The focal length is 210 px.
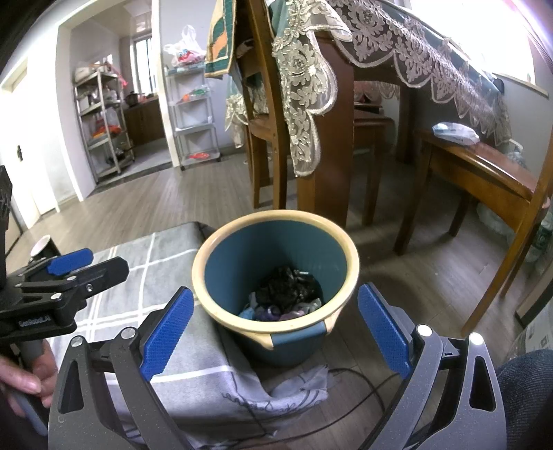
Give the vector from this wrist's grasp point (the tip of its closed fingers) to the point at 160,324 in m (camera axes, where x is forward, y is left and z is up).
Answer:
(-0.052, 0.053, -0.006)

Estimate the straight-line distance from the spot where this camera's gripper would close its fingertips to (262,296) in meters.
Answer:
0.337

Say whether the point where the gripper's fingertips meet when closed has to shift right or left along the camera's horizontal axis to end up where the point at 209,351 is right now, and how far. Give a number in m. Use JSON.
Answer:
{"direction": "left", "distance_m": 0.087}

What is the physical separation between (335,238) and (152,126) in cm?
364.2

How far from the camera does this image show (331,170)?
0.415 m

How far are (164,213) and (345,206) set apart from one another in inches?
36.43

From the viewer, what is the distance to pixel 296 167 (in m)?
0.461

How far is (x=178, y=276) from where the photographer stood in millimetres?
341

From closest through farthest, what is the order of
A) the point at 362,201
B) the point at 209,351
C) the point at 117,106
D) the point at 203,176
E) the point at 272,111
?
1. the point at 209,351
2. the point at 272,111
3. the point at 362,201
4. the point at 203,176
5. the point at 117,106

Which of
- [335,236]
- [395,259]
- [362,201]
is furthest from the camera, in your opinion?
[362,201]

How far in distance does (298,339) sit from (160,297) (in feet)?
0.771

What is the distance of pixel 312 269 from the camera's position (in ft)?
1.487

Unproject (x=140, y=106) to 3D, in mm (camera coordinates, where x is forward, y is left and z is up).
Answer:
(2515, 2231, 1999)

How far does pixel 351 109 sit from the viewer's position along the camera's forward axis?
1.149ft

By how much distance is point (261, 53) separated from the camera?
1.190ft

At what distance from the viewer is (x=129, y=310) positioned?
0.281 meters

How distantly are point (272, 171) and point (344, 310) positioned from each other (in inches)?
38.10

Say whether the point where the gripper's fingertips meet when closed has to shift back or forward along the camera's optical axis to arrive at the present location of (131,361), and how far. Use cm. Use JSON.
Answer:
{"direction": "back", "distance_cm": 7.7}

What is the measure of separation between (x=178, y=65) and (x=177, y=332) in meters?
1.722

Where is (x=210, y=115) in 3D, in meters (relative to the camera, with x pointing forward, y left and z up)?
(1.414, 0.513, 0.865)

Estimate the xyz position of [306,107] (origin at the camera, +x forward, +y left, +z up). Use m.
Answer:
(0.342, -0.054, 0.222)

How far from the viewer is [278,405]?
0.204 metres

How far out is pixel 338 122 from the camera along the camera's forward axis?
0.355m

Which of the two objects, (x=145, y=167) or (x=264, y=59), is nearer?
(x=264, y=59)

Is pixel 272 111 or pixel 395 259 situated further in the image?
pixel 395 259

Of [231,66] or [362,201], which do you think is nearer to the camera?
[231,66]

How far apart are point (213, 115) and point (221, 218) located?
1.012 metres
